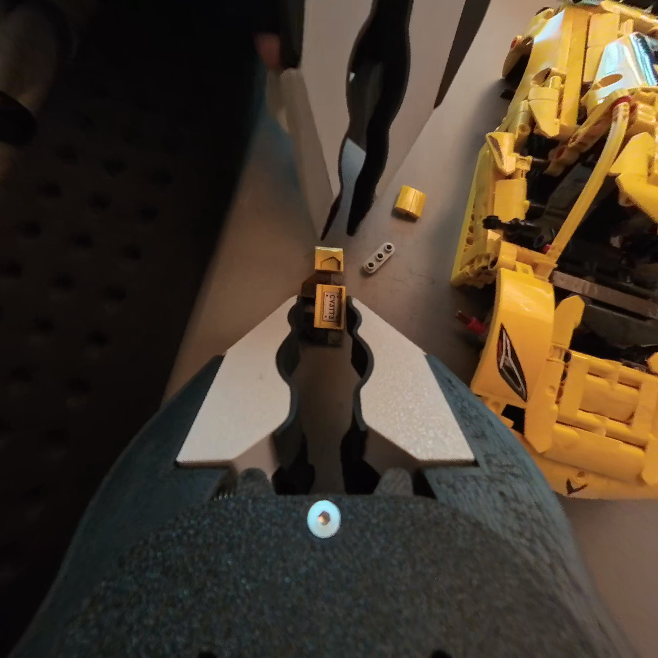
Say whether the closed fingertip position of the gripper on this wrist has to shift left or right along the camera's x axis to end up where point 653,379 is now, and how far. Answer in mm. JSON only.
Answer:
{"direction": "right", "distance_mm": 139}

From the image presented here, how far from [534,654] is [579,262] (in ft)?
0.486

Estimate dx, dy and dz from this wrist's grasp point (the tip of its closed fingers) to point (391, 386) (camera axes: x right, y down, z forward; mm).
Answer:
(19, 32, -70)

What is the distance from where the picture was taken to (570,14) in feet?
0.494

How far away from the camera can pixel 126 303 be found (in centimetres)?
12.9

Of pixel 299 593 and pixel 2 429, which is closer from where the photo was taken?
pixel 299 593

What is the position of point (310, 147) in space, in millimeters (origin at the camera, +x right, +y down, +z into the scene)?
(-7, -73, 111)

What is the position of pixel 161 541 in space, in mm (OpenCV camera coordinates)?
(-28, 36, 47)

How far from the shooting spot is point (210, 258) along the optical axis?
0.156 m

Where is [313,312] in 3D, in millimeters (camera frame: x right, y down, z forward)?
(-9, -9, 151)

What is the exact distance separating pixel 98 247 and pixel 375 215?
0.485ft

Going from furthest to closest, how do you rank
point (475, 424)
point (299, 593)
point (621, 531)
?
point (621, 531) > point (475, 424) > point (299, 593)

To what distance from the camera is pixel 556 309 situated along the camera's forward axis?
11.9 centimetres

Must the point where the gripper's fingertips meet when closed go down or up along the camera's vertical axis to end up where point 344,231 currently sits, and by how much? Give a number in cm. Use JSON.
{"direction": "up", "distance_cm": 4.4}

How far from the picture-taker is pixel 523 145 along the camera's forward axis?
5.91 inches

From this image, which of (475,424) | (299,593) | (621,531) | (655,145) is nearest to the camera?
(299,593)

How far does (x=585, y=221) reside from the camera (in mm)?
153

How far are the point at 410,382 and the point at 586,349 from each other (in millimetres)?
104

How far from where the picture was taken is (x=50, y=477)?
0.112 m

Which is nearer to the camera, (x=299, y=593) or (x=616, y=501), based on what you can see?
(x=299, y=593)

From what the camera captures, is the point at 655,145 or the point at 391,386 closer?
the point at 391,386

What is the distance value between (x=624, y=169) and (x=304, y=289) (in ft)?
0.467

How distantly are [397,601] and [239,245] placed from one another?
16.0 cm

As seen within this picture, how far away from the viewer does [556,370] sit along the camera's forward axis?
0.383 feet

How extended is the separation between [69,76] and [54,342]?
0.471ft

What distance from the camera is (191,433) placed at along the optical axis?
2.71 inches

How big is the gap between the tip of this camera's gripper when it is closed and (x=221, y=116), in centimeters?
12.1
